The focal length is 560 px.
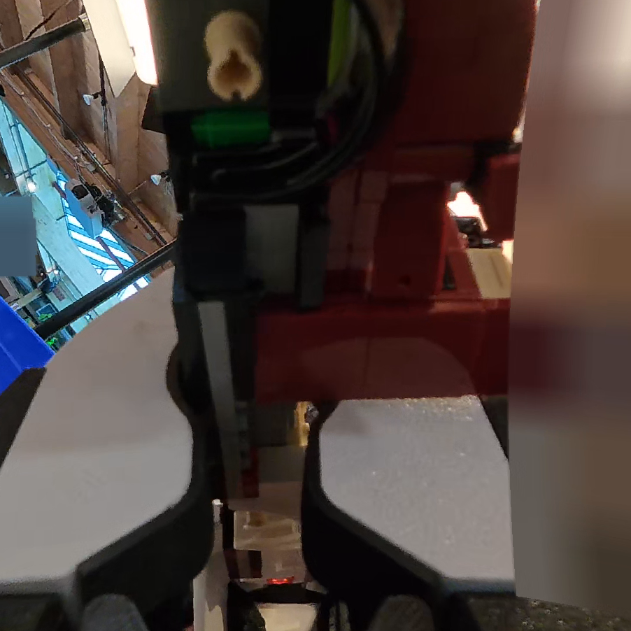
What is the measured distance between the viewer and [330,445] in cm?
8.0

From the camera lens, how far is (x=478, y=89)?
6.6 cm

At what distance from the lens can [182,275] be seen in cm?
7.2

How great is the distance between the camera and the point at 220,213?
7.2 centimetres

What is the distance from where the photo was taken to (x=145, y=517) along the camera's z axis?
0.067m

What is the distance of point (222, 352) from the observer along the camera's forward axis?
0.079 metres

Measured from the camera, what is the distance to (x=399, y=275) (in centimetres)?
7.8
